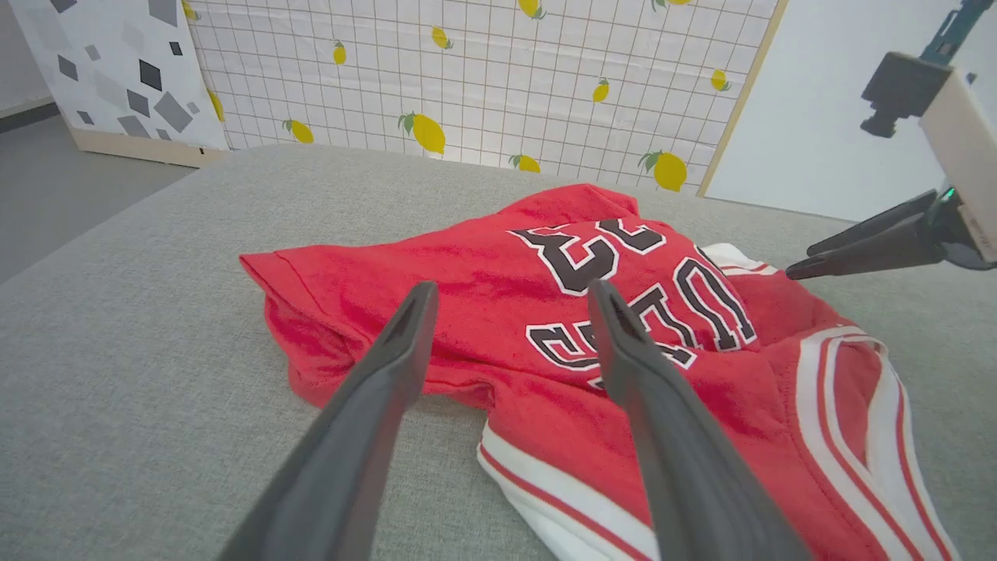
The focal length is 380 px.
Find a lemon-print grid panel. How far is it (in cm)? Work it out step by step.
Pixel: (468, 79)
Endpoints: (218, 96), (745, 96)
Apparent size = 745 - 218 = 527 px
True size ~ 122.8 cm
Depth = focal length * true size / apparent size = 380 * 122.8 / 527 = 88.5 cm
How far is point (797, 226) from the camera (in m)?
0.39
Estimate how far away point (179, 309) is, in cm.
22.1
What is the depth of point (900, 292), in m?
0.30
